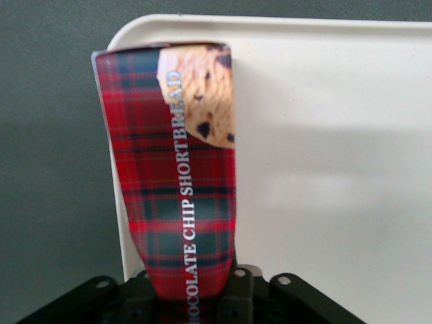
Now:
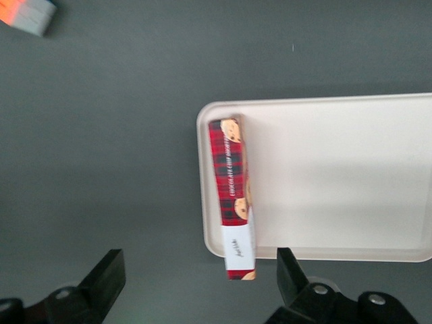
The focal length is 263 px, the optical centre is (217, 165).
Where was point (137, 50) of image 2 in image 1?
out of view
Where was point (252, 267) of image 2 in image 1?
out of view
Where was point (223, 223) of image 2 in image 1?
out of view
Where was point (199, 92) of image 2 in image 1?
out of view
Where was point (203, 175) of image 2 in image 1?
hidden
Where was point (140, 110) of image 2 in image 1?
out of view
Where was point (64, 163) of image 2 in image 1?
out of view
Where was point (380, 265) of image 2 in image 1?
out of view
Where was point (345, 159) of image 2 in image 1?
out of view
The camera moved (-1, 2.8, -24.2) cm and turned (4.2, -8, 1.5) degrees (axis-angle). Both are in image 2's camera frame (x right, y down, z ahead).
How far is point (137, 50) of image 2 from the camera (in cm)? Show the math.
Same point in image 1: out of view, so can't triangulate
Depth by eye ≈ 40.1 cm
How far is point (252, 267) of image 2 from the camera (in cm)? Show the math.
Same point in image 1: out of view, so can't triangulate
Depth by eye ≈ 37.4 cm
